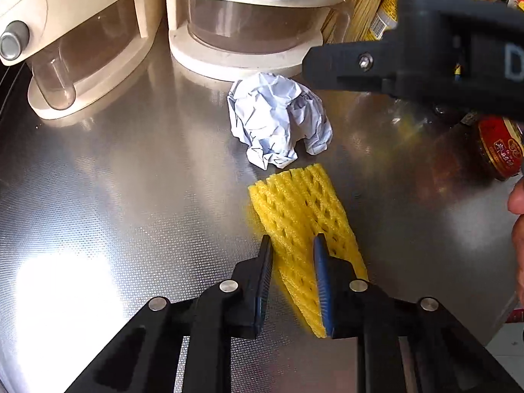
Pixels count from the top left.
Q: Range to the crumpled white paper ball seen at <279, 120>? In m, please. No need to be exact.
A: Approximately 0.11 m.
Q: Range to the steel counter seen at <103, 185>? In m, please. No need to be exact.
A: Approximately 0.11 m.
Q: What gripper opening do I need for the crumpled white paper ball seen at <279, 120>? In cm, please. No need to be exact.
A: Approximately 5 cm.
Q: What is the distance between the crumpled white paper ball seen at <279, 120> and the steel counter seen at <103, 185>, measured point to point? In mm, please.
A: Approximately 118 mm.
